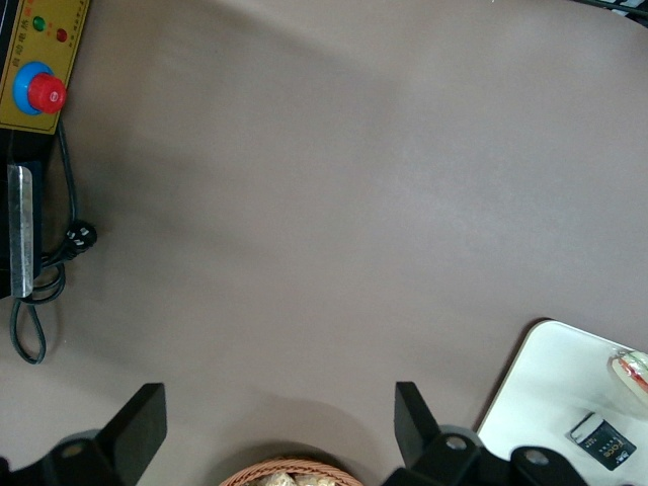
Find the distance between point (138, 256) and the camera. 520 mm.
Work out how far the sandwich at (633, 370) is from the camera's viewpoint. 485 mm.
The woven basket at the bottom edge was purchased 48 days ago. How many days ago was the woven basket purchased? 48 days ago
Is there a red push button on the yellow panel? Yes, there is.
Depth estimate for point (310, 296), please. 523 mm.
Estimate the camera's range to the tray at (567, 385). 528 mm.
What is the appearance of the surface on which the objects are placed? The objects are on a plain, smooth, greyish-beige surface.
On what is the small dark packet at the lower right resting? On a white tray
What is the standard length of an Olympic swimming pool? 50 metres
